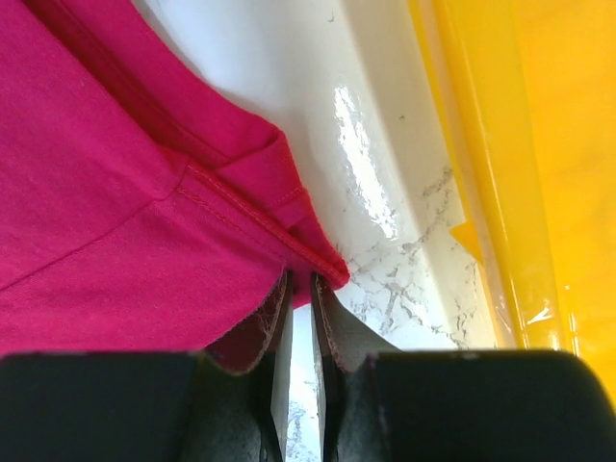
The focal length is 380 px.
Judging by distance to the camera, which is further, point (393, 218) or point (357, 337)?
point (393, 218)

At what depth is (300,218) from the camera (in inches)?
5.48

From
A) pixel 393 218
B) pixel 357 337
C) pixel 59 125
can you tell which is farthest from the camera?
pixel 393 218

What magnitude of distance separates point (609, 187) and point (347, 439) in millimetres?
145

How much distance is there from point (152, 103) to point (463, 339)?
0.162 metres

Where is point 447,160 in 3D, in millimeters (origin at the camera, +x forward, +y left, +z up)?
(137, -51, 26)

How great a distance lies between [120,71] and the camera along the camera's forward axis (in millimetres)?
116

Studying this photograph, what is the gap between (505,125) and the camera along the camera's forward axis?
0.424 feet

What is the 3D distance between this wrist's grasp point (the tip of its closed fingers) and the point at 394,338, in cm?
5.5

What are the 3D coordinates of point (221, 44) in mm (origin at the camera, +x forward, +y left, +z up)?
(117, 26, 59)

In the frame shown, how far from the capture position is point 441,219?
147 mm

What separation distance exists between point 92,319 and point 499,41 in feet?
0.585

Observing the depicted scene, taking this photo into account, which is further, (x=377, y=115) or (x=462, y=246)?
(x=462, y=246)

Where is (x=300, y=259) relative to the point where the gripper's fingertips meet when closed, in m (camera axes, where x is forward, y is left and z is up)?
(-0.004, 0.000, 0.010)

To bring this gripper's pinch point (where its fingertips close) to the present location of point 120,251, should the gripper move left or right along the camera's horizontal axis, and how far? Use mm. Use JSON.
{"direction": "left", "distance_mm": 67}

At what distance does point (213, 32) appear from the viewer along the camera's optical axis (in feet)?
0.379

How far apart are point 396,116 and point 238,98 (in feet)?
0.177

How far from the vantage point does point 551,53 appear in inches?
4.74

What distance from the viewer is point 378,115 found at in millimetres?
129

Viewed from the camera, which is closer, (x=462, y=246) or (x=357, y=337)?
(x=357, y=337)

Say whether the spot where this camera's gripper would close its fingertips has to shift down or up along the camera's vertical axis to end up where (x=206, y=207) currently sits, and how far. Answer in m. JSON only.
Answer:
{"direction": "up", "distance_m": 0.029}

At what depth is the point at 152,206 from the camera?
132mm

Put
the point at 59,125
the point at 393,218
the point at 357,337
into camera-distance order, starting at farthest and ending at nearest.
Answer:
the point at 393,218 > the point at 59,125 > the point at 357,337

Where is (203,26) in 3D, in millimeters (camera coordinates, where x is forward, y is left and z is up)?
(115, 32, 63)

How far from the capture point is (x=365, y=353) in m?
0.075

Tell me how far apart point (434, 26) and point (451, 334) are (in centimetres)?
12.7
